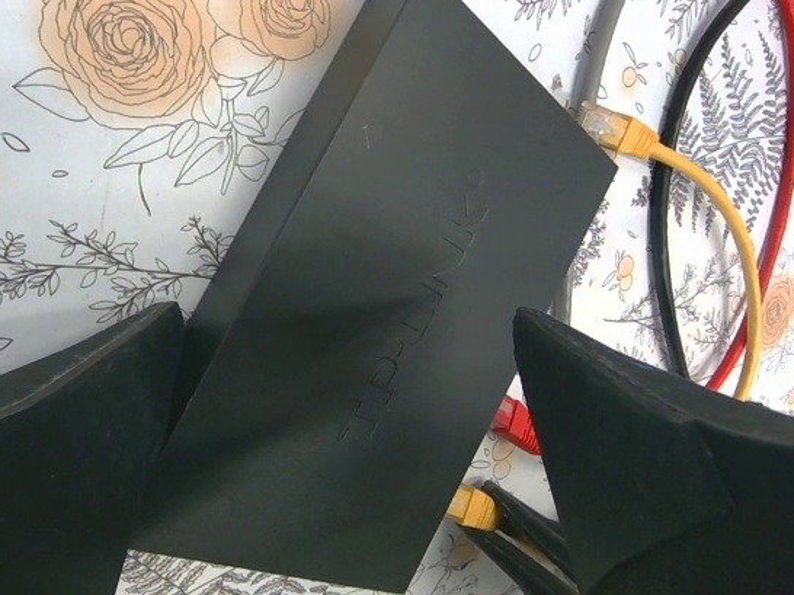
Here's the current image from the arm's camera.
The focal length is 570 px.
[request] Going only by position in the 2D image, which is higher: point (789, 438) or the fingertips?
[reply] The fingertips
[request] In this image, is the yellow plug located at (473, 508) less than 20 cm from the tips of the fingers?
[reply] Yes
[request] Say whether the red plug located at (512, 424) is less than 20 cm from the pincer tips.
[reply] Yes
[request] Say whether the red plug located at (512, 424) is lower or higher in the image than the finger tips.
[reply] Lower
